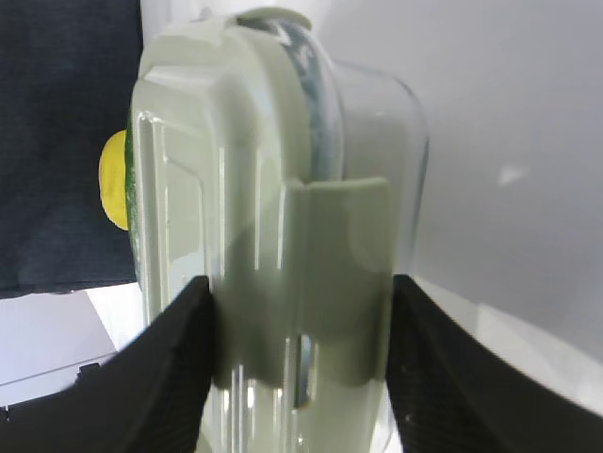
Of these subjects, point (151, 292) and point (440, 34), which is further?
point (151, 292)

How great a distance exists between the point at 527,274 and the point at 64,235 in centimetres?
31.2

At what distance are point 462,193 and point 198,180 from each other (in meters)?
0.068

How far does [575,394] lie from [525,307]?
0.020m

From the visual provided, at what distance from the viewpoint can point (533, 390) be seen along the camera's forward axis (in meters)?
0.071

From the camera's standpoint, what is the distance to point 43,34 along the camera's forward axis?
29.4 cm

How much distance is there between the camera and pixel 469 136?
0.379ft

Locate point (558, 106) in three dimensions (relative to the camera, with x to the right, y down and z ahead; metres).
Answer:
(0.053, -0.021, 0.096)

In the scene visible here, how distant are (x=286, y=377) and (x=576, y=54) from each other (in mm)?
87

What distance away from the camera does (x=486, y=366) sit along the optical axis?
0.078 metres

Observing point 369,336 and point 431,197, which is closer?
point 369,336

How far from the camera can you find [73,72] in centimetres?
30.6

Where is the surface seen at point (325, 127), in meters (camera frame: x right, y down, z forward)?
(0.004, -0.016, 0.088)

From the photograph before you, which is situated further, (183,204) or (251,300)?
(183,204)

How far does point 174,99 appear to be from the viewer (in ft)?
0.392

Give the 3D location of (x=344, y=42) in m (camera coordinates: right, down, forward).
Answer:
(0.013, -0.054, 0.151)

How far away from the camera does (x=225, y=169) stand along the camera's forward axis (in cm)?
9.6

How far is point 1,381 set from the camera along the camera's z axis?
1.462m

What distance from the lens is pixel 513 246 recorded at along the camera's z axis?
110mm

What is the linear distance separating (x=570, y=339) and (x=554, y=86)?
0.054 m

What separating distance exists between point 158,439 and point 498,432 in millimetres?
52

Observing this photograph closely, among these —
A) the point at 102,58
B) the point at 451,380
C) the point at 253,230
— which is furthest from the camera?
the point at 102,58

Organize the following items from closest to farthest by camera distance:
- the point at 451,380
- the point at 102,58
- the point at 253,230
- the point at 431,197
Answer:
the point at 451,380 < the point at 253,230 < the point at 431,197 < the point at 102,58
